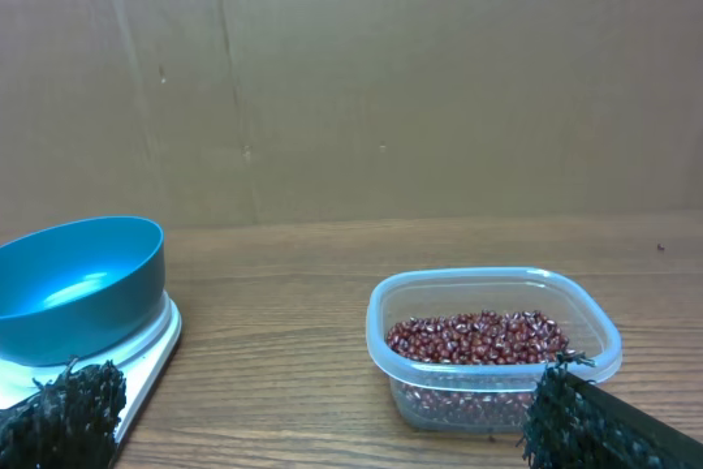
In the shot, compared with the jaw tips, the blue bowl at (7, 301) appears higher.
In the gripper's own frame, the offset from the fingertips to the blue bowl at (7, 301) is 11.6 inches left, 5.6 inches down and 9.6 inches forward.
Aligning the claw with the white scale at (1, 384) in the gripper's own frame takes 10.5 inches left and 7.1 inches down.
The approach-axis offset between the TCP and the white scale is 7.2 inches.
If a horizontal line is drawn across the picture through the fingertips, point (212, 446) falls below it.
